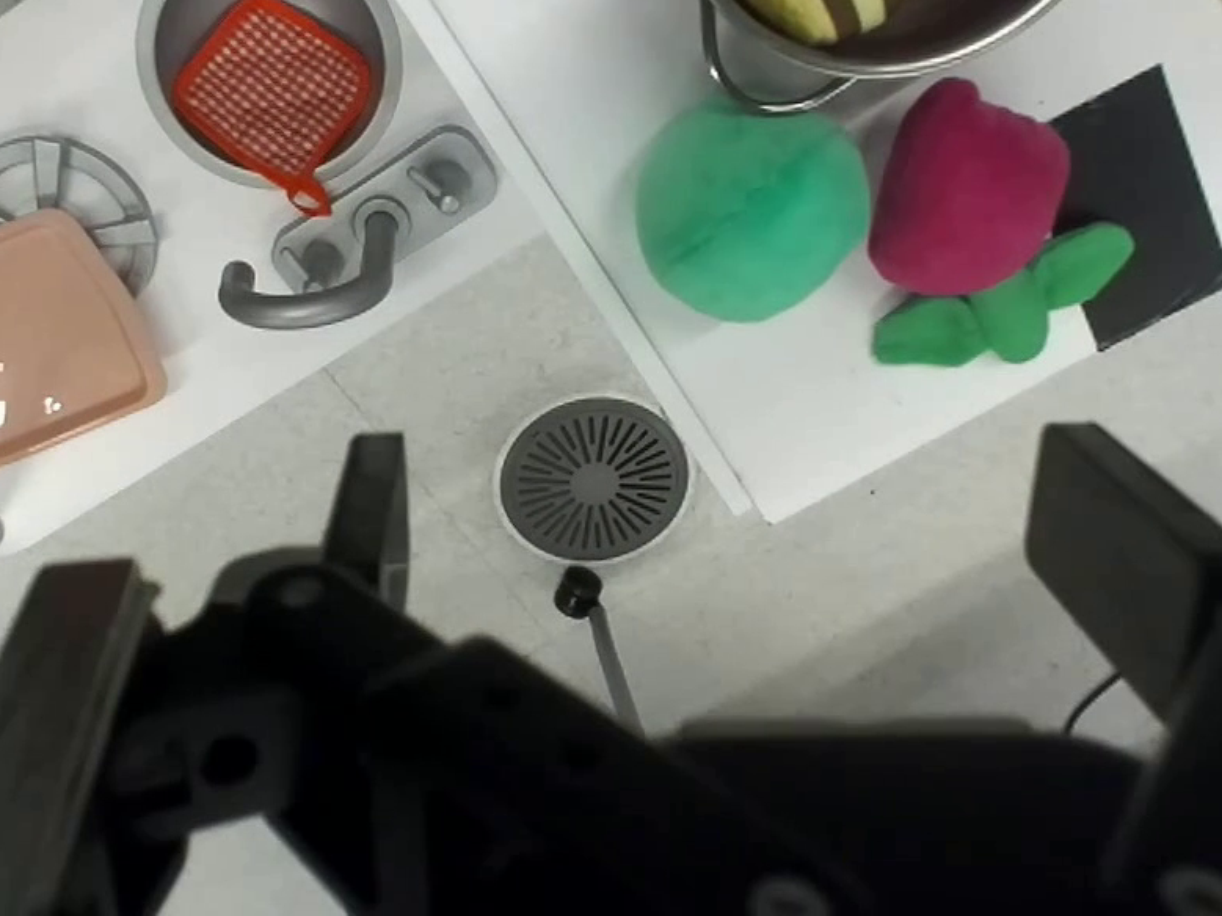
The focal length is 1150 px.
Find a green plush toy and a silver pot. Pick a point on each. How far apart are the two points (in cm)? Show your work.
Green plush toy: at (940, 330), depth ≈ 39.1 cm
Silver pot: at (962, 16), depth ≈ 31.9 cm
Gap in the image plane ≈ 8.8 cm
Depth gap = 39.1 - 31.9 = 7.2 cm
Distance = √(gap in the image plane² + depth gap²) = √(8.8² + 7.2²) = 11.4 cm
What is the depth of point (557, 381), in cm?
130.8
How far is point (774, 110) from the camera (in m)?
0.322
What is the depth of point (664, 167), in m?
0.336
